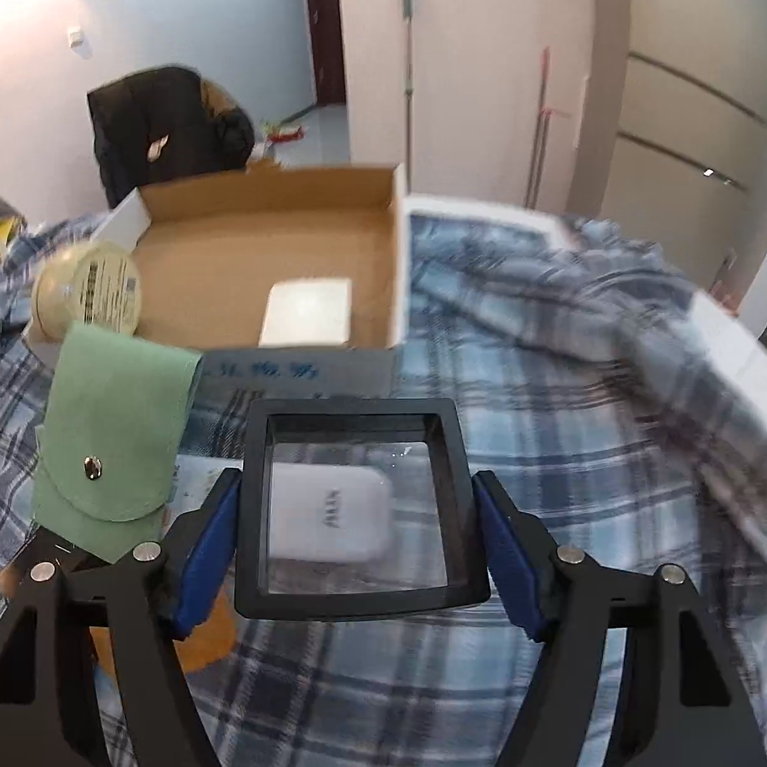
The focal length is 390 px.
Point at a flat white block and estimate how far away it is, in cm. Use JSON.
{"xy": [307, 310], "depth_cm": 20.3}
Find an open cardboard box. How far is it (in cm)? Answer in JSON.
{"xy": [268, 269], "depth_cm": 25.8}
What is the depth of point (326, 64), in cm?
312.5
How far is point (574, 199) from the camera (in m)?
1.192
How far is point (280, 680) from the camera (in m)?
0.110
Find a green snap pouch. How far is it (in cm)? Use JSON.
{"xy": [114, 439], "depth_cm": 13.2}
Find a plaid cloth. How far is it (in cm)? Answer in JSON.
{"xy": [577, 458], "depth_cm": 16.2}
